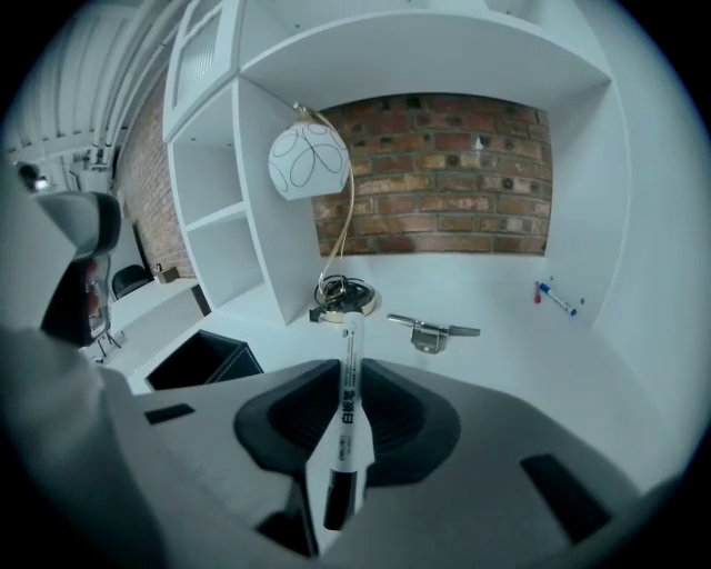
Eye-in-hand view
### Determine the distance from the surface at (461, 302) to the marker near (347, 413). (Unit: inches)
Around 14.0 inches.

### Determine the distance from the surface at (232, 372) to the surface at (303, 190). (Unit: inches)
Around 9.3 inches.

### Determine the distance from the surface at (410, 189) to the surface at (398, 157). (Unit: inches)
Around 3.9 inches.

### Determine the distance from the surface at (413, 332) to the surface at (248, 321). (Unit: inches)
Around 14.5 inches.

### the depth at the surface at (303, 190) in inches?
Around 8.7 inches.

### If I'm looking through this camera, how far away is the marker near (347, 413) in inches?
Around 3.7 inches.

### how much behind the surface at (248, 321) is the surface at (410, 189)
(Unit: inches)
Around 2.9 inches.

